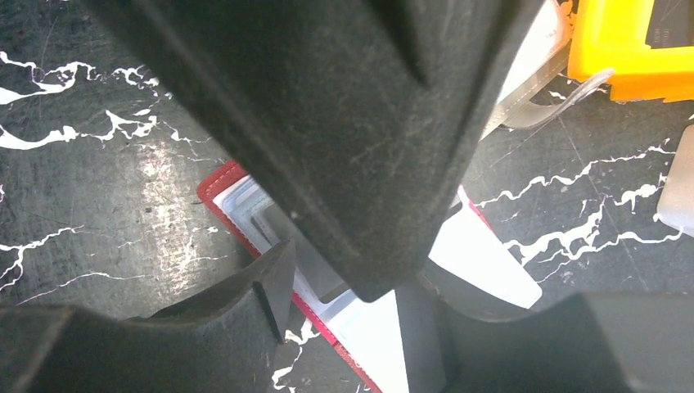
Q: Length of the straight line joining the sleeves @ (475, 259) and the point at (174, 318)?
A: about 0.167 metres
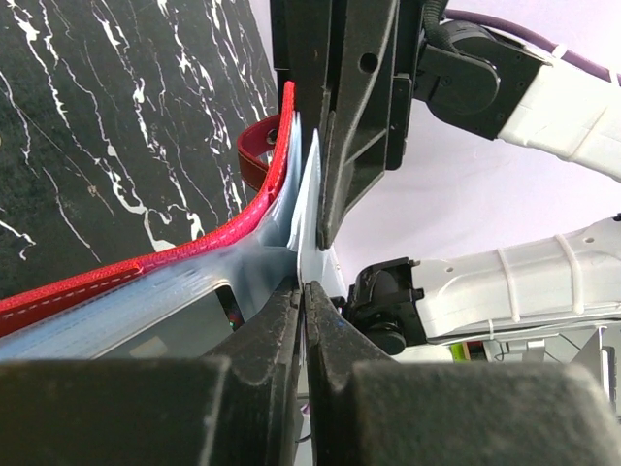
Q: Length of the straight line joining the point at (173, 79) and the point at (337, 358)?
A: about 0.308 metres
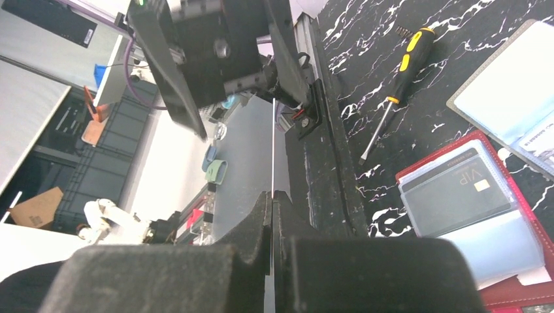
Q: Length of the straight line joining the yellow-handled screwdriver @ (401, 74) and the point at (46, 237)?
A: about 2.196 metres
